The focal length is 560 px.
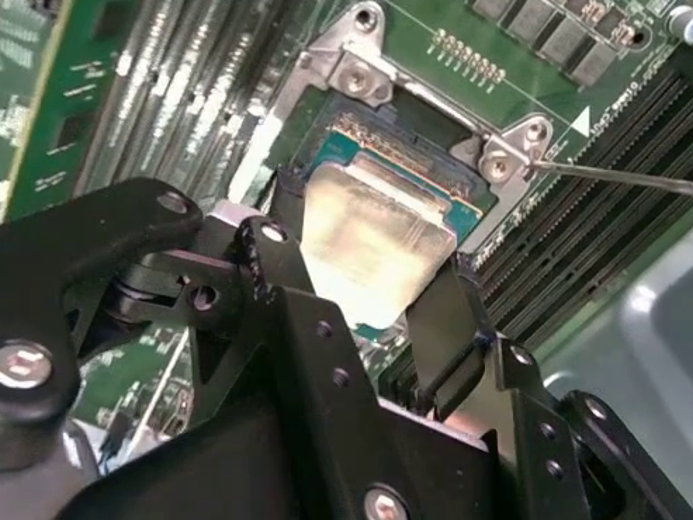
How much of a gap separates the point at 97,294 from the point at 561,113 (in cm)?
12.6

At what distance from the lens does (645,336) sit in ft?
0.576

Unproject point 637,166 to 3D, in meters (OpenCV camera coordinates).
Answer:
(0.082, -0.026, 0.160)

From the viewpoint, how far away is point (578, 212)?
0.556 ft

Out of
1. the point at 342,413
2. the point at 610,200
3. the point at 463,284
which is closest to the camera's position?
the point at 342,413

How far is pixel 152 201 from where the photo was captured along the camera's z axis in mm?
101

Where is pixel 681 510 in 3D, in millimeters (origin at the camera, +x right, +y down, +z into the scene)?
(56, 42, 94)

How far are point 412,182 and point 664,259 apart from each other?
9.4 centimetres

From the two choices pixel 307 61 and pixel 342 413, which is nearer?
pixel 342 413

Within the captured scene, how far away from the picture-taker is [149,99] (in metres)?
0.148

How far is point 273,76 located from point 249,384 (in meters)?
0.088

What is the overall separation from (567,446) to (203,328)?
0.222 feet

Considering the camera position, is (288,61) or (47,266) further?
(288,61)

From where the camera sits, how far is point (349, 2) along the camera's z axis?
0.450 feet

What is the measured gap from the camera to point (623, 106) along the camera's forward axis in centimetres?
15.2

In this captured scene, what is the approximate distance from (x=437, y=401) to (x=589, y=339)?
0.091 m

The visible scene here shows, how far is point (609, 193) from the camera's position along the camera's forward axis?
16.3cm

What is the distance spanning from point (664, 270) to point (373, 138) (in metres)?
0.104

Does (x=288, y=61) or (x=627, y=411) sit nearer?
(x=288, y=61)

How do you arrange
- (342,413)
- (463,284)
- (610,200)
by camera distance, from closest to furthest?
(342,413), (463,284), (610,200)

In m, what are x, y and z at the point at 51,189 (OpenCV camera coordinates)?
(-0.079, -0.019, 0.146)

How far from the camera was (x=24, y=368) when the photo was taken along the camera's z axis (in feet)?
0.194

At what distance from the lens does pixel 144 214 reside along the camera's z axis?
0.096 meters
